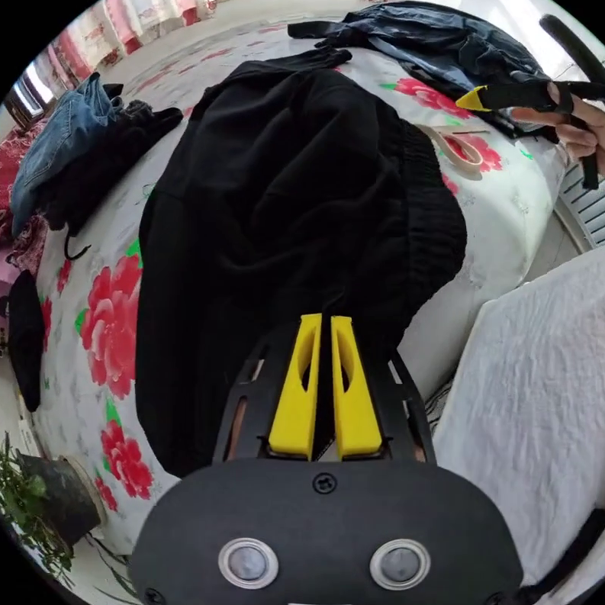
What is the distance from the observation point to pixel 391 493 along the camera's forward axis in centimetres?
3.7

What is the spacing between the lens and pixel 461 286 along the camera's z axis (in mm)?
127

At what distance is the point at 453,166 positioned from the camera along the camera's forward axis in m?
0.160

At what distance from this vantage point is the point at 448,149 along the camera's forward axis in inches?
6.23

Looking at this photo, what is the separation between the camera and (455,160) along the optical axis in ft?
0.514

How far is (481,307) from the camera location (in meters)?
0.119

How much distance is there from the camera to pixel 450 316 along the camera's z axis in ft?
0.406

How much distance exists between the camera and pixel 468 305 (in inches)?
4.83

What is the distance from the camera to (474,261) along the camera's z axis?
5.10 inches
